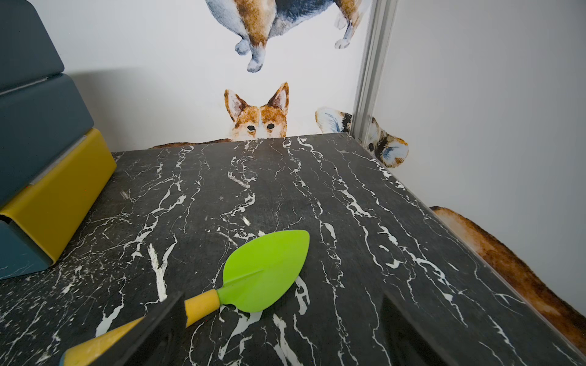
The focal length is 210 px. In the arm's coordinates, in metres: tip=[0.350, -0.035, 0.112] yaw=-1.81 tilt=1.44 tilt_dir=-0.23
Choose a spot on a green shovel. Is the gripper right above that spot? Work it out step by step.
Green shovel: pixel (263, 266)
Where the gripper would land: below the picture
Gap right in the picture ~ -0.026 m
Gap up in the picture ~ 0.085 m
Picture right, in the arm's axes = (cos(yaw), sin(yaw)) = (cos(-1.81), sin(-1.81)) = (-0.237, -0.972)
Picture up, in the arm's axes = (-sin(yaw), cos(yaw)) = (0.972, -0.237)
Move = gap right * picture right + gap up * picture up = -0.026 * (-0.237, -0.972) + 0.085 * (0.972, -0.237) = (0.089, 0.005) m
Goal = tip + move = (0.350, -0.035) + (0.089, 0.005) = (0.439, -0.030) m
Distance to move = sqrt(0.089**2 + 0.005**2) = 0.089 m
Lined up (within 0.02 m)? 0.089 >= 0.02, so no
